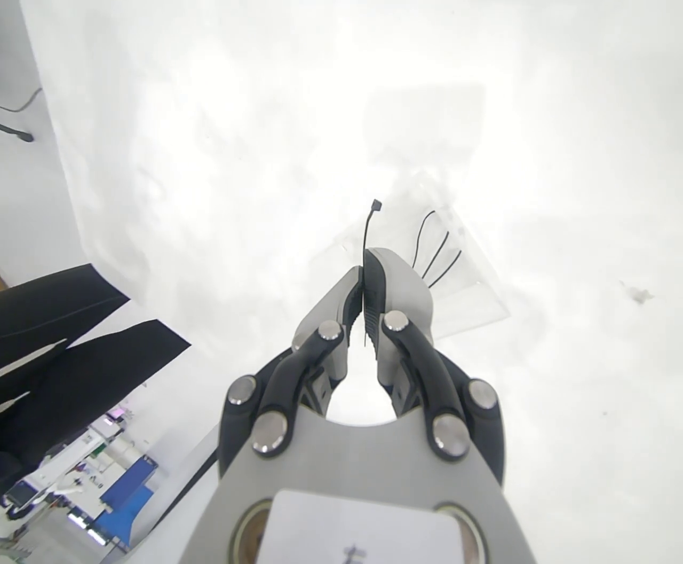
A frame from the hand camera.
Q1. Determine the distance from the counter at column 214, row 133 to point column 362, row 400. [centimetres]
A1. 30.3 centimetres.

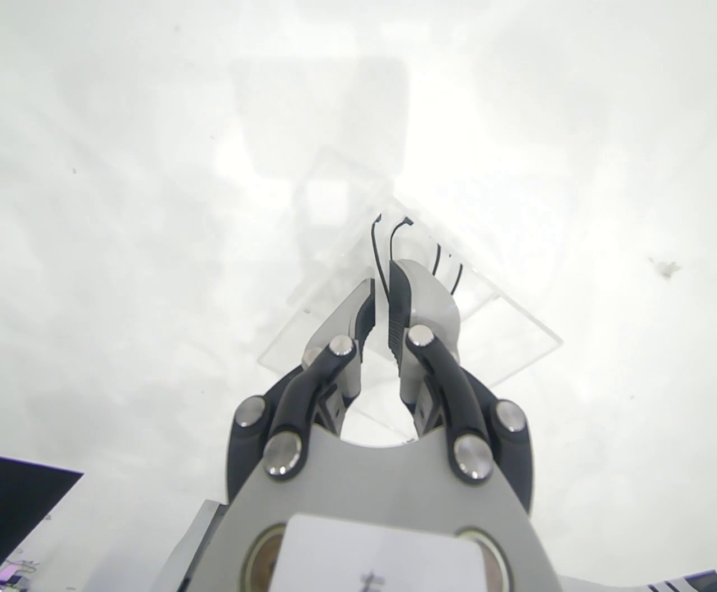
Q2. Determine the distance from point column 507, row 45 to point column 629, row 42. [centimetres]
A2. 4.4 centimetres.

